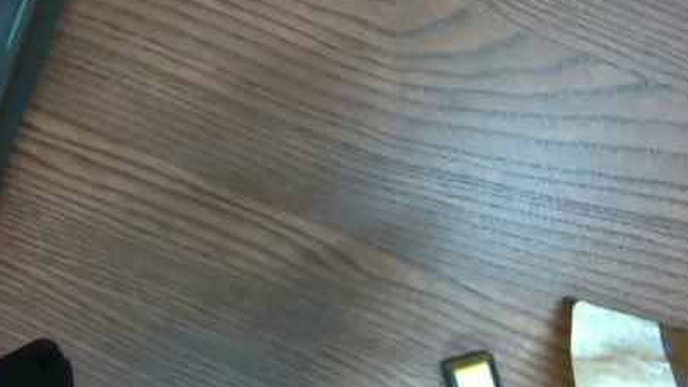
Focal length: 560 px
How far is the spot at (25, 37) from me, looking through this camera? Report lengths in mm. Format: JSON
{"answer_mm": 249}
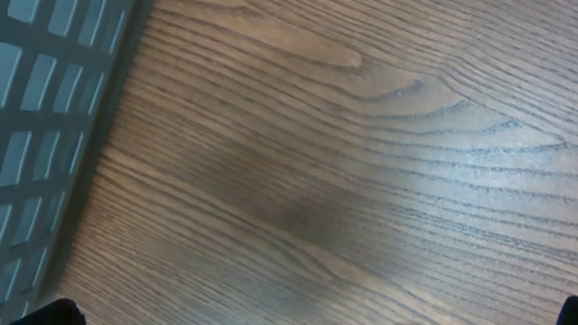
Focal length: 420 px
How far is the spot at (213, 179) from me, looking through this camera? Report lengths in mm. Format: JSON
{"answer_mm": 282}
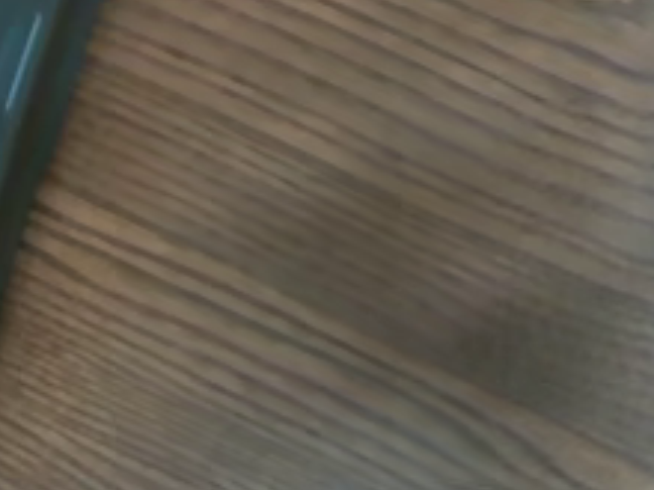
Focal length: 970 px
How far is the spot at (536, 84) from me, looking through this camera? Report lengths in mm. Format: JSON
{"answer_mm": 264}
